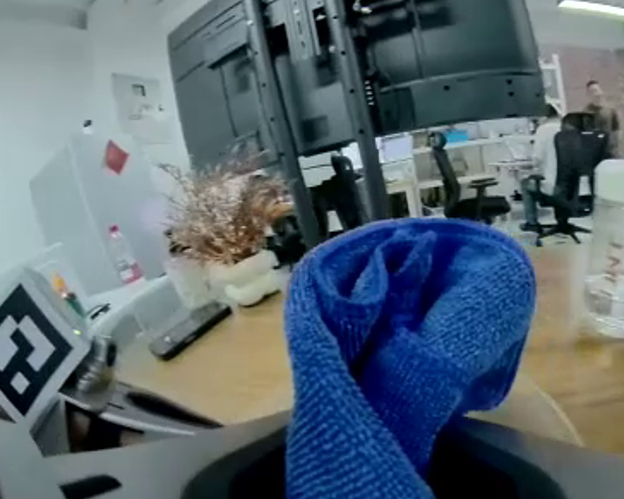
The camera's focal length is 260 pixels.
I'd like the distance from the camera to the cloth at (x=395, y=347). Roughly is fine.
3 inches
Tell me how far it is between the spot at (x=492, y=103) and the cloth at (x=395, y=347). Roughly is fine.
26 inches
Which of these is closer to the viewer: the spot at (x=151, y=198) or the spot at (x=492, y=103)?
the spot at (x=492, y=103)
